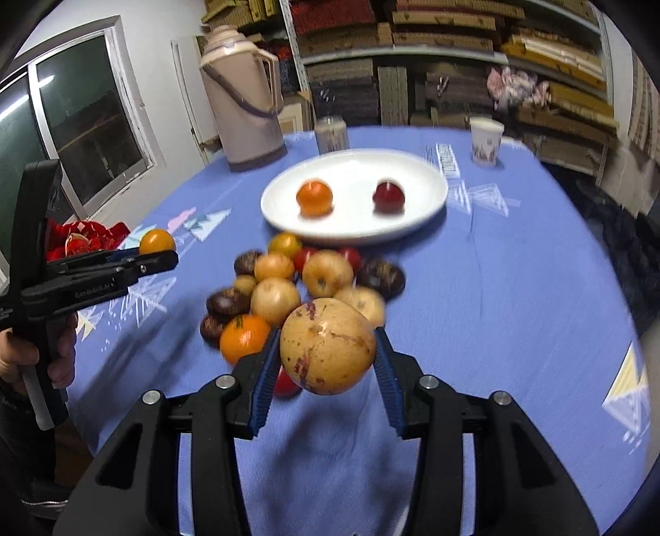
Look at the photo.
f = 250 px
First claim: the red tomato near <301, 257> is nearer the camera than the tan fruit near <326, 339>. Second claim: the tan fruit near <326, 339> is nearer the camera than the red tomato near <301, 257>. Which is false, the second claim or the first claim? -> The first claim
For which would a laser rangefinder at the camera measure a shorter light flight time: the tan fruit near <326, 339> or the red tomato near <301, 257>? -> The tan fruit
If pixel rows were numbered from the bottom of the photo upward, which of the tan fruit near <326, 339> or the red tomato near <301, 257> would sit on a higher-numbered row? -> The red tomato
